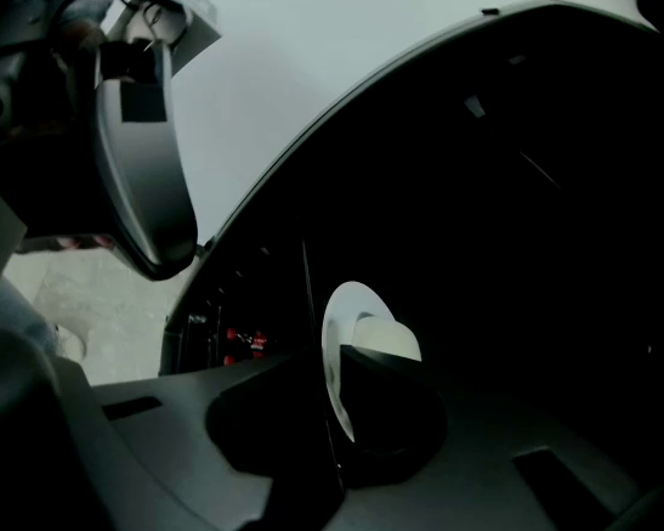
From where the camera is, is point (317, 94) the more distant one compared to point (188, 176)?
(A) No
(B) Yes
A
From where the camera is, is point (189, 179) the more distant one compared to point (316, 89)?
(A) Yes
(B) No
A
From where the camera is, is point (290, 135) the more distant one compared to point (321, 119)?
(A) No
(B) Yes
B
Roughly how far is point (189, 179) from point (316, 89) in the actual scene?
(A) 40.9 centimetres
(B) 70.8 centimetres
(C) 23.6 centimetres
A
